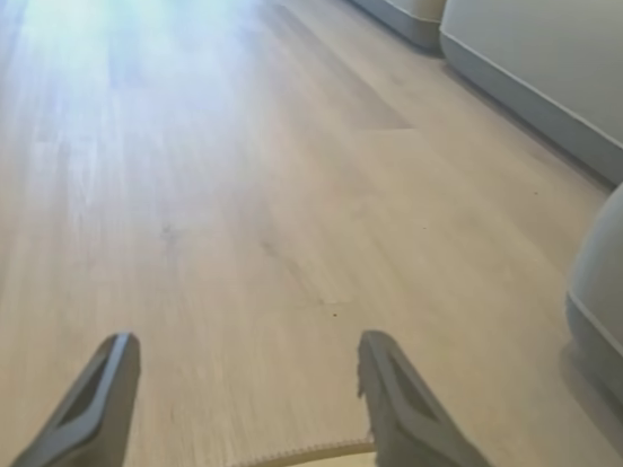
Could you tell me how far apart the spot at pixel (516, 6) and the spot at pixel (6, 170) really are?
approx. 128.1cm
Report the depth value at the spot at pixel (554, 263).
approx. 101.7cm
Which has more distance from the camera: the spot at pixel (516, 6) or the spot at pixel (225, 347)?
the spot at pixel (516, 6)
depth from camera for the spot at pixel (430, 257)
approx. 99.2cm
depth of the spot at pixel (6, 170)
approx. 108.3cm
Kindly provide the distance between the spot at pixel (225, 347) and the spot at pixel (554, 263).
approx. 62.0cm
